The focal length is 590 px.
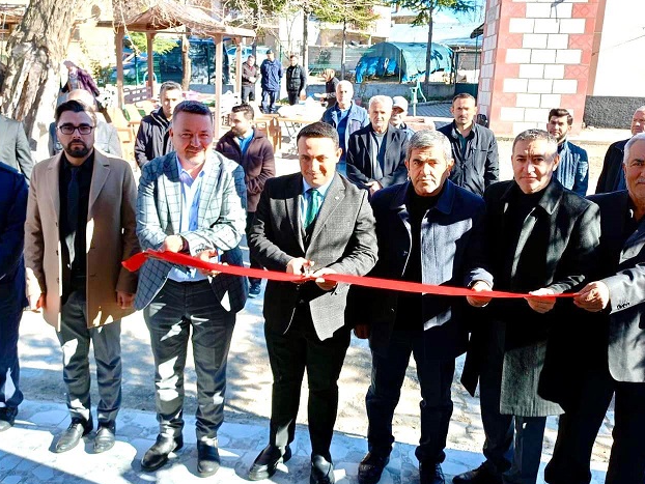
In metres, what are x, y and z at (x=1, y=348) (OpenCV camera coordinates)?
(-2.05, 0.68, 3.65)

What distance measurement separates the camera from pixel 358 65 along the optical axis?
32.5 metres

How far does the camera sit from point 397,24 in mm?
54919

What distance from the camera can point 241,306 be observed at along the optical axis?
334cm

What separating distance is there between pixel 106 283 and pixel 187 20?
27.1 feet

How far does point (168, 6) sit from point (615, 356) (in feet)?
24.8

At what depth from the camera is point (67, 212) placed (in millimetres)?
3263

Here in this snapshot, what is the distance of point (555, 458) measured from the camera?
3.16 metres

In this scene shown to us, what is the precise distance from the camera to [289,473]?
3462 mm

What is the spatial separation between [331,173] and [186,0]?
643cm

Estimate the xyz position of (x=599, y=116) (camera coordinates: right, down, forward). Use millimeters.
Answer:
(8283, -3769, 18007)

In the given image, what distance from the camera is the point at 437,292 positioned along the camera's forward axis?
2.92 m

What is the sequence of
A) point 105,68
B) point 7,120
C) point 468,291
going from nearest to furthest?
point 468,291 → point 7,120 → point 105,68

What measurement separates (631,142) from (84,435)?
3.51 m

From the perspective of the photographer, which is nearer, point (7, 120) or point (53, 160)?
point (53, 160)

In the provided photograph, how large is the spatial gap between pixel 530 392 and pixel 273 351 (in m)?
1.33

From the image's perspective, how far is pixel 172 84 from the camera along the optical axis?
620 cm

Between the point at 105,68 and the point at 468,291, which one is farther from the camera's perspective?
the point at 105,68

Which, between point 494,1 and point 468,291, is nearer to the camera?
point 468,291

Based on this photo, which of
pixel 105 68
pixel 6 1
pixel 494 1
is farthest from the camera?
pixel 105 68

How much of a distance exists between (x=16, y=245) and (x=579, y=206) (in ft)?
10.4

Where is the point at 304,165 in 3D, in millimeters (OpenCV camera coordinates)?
(-97, -401, 3053)

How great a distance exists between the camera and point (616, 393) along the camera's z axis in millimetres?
2994
